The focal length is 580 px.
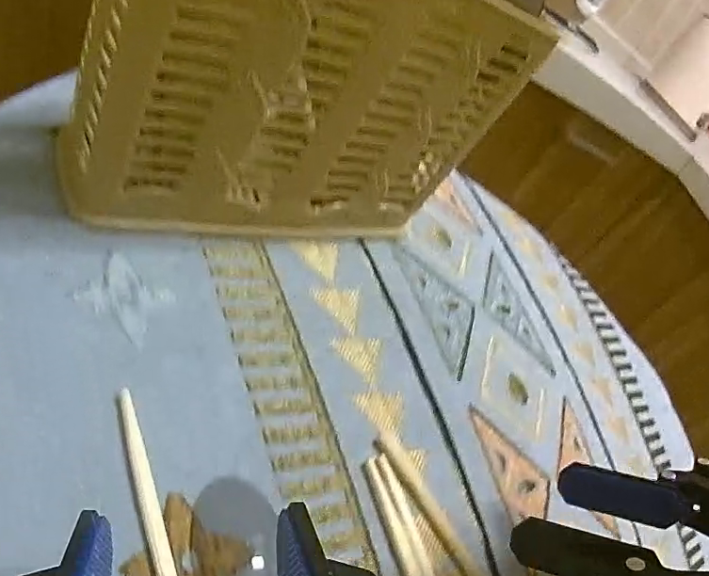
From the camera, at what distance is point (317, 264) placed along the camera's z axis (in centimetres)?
27.5

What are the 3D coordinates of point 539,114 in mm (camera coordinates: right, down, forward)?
(223, -203, 634)

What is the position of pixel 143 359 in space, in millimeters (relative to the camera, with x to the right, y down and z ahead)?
(-75, 25, 196)

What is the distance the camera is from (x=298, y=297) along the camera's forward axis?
25.5cm

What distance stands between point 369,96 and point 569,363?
216mm

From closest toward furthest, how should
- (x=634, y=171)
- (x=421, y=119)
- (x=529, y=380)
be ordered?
(x=421, y=119) → (x=529, y=380) → (x=634, y=171)

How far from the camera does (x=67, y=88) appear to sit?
0.894 feet

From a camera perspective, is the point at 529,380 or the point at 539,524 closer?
the point at 539,524

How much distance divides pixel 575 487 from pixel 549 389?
0.325 ft

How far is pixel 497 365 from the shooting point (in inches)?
11.97

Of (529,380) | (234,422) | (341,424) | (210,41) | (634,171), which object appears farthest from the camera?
(634,171)

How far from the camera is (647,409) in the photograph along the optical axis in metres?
0.383

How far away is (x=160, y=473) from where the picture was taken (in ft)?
0.569

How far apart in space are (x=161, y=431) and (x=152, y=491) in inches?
0.93

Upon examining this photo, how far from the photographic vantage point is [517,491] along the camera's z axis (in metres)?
0.258

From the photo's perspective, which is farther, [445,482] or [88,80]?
[445,482]

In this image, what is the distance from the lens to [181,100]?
19.1 centimetres

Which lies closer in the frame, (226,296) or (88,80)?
(88,80)

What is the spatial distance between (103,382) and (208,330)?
0.049 meters

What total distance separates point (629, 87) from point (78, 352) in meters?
0.906

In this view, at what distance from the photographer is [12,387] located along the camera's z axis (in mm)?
163

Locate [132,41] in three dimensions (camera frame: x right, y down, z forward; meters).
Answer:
(-0.065, -0.082, 0.166)

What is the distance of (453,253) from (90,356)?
0.225 m
